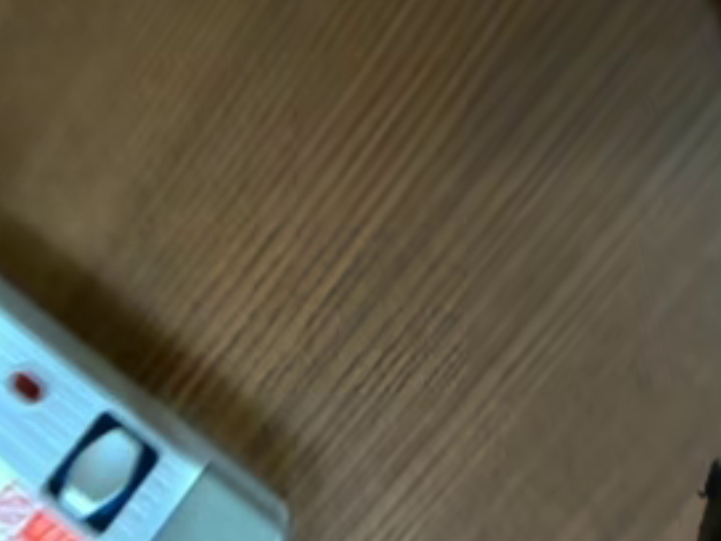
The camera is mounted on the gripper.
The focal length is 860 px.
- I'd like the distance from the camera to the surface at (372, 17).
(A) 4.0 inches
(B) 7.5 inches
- (B) 7.5 inches
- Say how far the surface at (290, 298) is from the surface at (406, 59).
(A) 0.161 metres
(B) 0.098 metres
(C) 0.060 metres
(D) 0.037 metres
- (C) 0.060 metres
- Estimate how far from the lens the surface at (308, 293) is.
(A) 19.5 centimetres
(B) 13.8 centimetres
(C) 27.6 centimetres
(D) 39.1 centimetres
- (A) 19.5 centimetres
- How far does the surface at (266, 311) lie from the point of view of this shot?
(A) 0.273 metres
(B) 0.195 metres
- (B) 0.195 metres
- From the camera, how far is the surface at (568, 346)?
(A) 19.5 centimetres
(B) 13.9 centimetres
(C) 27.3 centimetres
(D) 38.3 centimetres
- (A) 19.5 centimetres
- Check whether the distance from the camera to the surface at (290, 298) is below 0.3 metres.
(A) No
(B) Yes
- (B) Yes
